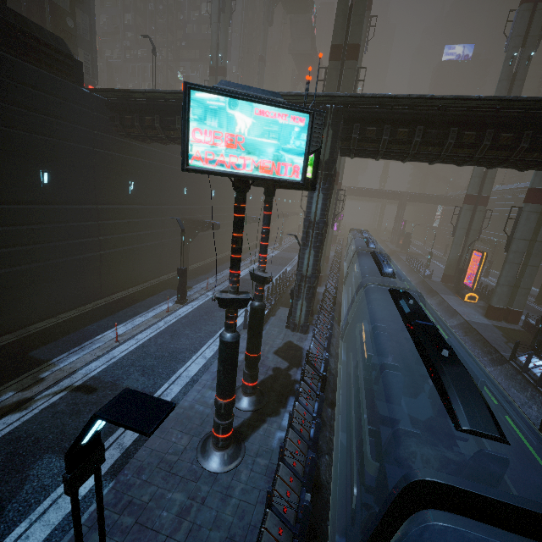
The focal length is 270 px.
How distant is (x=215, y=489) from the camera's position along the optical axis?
23.3 feet

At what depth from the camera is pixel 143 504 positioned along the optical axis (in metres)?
6.61

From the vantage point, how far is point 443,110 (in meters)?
11.5

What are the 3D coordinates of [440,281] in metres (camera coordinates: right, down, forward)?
(20.23, 1.26, 32.28)

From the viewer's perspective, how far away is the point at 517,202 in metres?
41.7

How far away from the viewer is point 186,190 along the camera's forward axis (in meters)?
24.7

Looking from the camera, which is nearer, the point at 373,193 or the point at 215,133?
the point at 215,133

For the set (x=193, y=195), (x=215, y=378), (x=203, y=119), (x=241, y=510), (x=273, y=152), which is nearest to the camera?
(x=203, y=119)

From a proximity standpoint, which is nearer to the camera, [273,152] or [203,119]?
[203,119]

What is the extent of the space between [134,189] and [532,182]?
28.1m

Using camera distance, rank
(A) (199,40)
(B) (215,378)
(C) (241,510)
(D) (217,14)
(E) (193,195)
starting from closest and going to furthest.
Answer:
(C) (241,510) → (B) (215,378) → (E) (193,195) → (D) (217,14) → (A) (199,40)

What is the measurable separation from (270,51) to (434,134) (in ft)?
258

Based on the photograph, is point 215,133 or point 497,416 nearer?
point 215,133

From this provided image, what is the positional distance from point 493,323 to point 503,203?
3600cm

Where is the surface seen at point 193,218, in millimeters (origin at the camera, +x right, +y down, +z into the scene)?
(-6921, -4652, 24203)

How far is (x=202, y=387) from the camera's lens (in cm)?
1074

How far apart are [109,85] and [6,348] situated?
66.4 m

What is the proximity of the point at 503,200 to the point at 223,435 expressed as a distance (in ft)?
190

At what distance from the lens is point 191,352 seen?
12.9 meters

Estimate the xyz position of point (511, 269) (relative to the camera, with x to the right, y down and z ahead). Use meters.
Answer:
(18.32, -0.10, 20.61)

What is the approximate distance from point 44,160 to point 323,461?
17672mm

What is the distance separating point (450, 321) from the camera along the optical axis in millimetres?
22594

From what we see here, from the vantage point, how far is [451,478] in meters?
3.02
